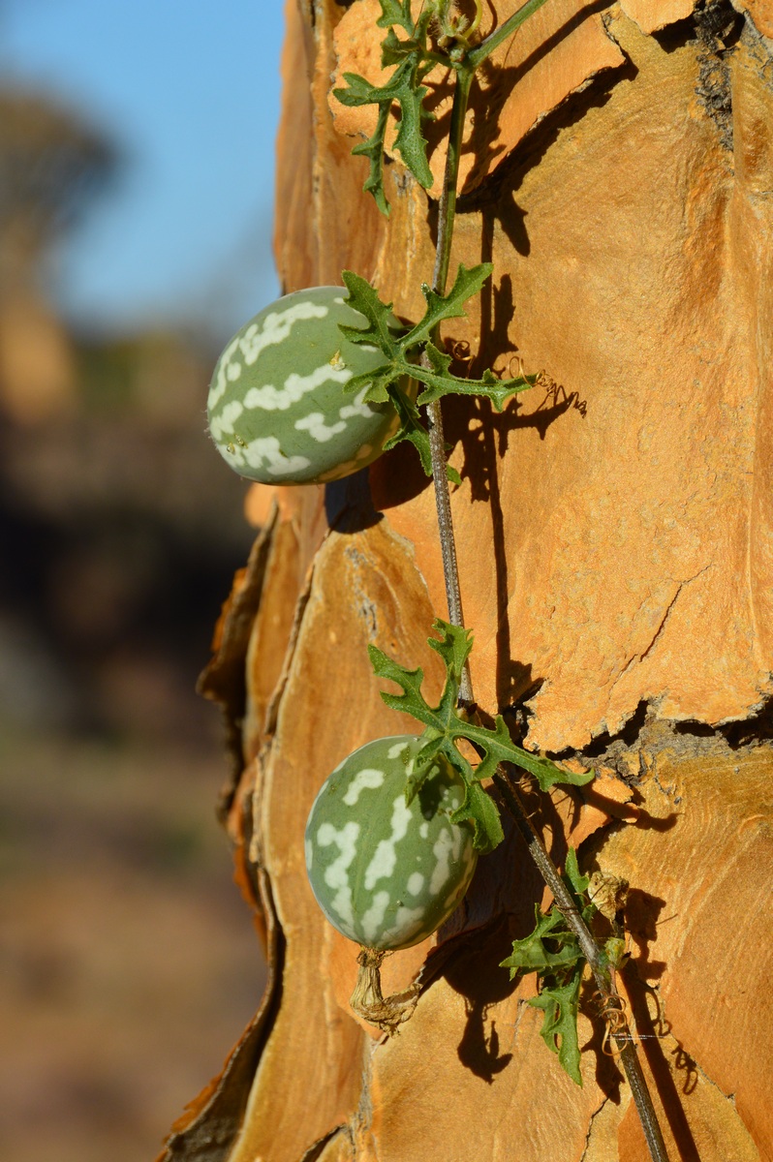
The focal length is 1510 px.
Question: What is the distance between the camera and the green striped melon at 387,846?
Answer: 0.335 metres.

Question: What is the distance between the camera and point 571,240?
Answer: 0.353 metres.

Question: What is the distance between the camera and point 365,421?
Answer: 0.357 metres.

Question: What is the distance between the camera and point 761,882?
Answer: 0.337 metres.

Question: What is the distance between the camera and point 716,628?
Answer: 0.338 metres.

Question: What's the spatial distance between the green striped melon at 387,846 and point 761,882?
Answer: 0.084 metres.

